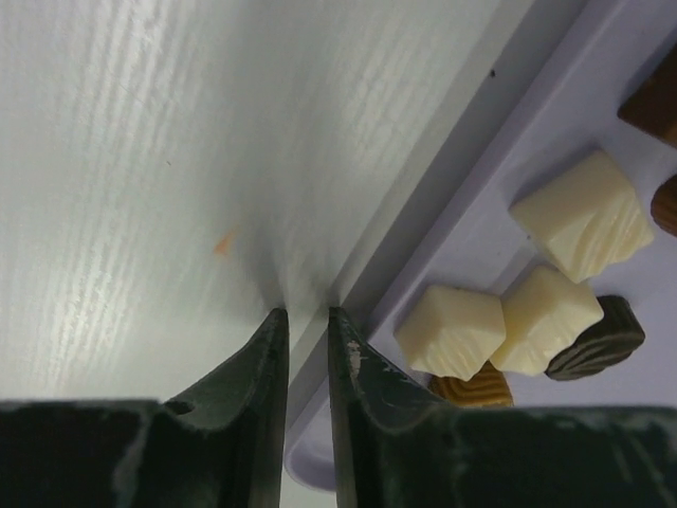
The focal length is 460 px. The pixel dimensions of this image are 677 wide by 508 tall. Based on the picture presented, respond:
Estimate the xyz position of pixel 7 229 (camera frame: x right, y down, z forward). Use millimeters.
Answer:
(-85, -6, 113)

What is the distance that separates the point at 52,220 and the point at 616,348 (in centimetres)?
17.0

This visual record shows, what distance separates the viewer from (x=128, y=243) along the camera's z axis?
121 mm

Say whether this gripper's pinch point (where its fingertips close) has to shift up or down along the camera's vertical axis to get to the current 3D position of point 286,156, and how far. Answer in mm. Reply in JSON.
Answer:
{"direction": "up", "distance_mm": 43}

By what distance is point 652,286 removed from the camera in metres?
0.15

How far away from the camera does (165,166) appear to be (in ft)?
0.35

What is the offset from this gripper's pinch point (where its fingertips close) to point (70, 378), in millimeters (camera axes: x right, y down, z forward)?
(-83, 24, 4)

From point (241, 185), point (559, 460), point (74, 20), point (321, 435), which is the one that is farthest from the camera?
point (321, 435)

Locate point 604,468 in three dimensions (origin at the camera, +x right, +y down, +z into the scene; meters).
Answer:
(0.018, 0.015, 0.032)

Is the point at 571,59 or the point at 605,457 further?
the point at 571,59

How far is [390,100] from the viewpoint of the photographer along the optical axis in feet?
0.34

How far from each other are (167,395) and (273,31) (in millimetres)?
132

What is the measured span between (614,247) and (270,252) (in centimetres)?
9.0

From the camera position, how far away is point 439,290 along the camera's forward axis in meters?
0.13

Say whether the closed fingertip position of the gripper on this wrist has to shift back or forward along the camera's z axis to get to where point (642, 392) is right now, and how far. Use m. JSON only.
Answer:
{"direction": "forward", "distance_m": 0.045}

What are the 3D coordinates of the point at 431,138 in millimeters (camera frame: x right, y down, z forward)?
(22, -28, 111)

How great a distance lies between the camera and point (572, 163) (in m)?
0.12

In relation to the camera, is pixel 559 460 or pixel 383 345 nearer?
pixel 559 460

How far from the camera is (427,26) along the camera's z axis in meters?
0.10

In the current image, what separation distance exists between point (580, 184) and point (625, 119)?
1.7 cm

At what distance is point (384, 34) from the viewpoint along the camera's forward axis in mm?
96

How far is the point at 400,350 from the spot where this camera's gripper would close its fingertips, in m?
0.03

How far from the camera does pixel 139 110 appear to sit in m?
0.10

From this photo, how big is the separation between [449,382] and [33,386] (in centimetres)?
14.4

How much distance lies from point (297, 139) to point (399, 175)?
28 millimetres

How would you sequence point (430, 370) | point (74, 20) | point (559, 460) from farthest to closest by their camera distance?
point (430, 370) → point (74, 20) → point (559, 460)
